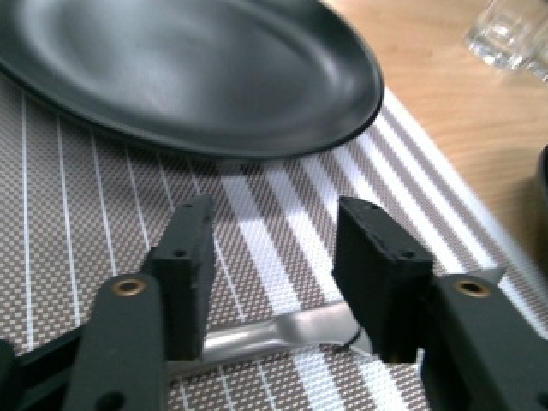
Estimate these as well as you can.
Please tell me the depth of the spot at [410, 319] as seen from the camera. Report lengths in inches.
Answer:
3.1 inches
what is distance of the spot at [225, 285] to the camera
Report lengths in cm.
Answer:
13.2 centimetres
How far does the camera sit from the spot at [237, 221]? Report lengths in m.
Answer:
0.151 metres
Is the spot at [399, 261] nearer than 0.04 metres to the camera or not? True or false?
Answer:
False
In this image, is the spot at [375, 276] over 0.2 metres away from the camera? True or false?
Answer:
False
